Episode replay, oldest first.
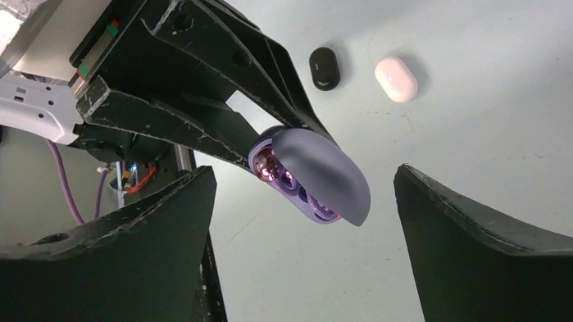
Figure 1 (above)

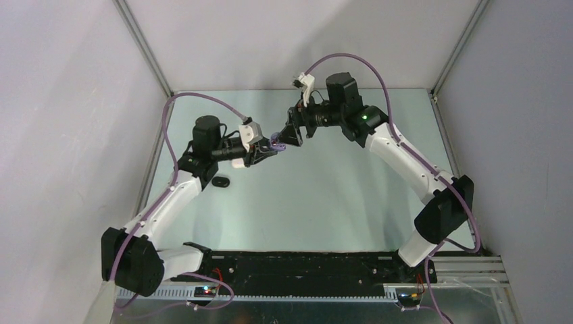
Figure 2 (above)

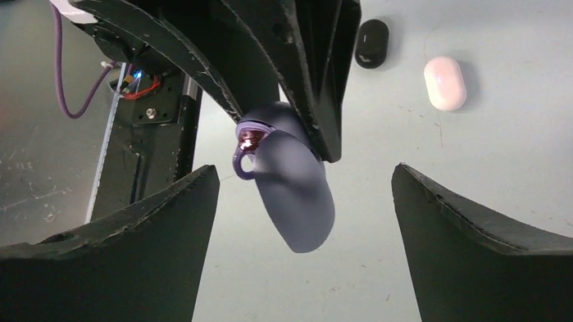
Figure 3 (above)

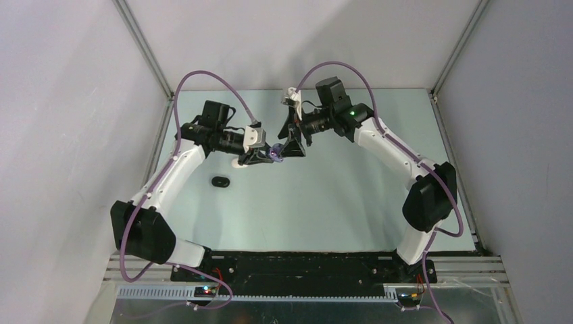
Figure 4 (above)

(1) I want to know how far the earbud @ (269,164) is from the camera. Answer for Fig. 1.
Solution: Depth: 17.6 cm.
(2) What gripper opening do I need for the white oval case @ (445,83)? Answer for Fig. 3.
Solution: 4.1 cm, roughly.
